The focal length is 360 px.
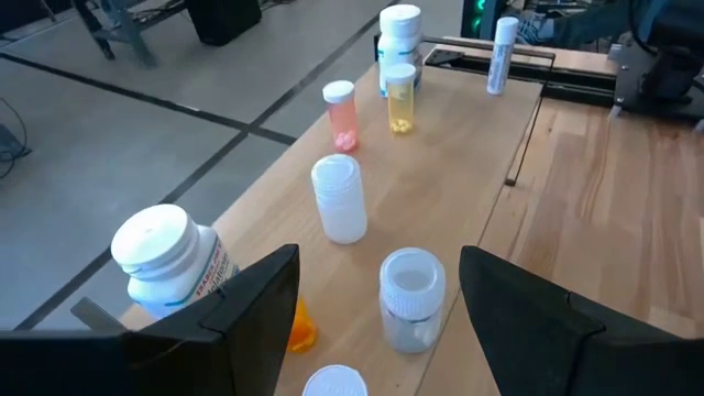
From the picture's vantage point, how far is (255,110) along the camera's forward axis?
2337 mm

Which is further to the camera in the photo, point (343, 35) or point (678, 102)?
point (343, 35)

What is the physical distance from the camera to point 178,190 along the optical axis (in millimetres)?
1867

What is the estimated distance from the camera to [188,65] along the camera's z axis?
2941 mm

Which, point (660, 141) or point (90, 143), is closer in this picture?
point (660, 141)

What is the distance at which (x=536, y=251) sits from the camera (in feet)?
1.358

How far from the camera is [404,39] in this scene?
1.131ft

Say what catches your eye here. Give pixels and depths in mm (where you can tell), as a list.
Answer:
- clear vial (413, 299)
- white labelled bottle (165, 259): 173 mm
- white vial (338, 198): 232 mm

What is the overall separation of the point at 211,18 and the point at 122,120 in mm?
1256

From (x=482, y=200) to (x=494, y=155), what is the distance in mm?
57

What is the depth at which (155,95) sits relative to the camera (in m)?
2.647

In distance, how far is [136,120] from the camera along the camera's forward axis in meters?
2.421

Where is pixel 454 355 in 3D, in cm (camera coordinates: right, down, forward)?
(9.8, 15.1, 34.5)

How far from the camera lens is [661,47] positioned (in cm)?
51.0

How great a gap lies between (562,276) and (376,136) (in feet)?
0.839

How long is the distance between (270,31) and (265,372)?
3.660 m

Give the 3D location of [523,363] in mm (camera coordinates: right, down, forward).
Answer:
(36, 35, 76)
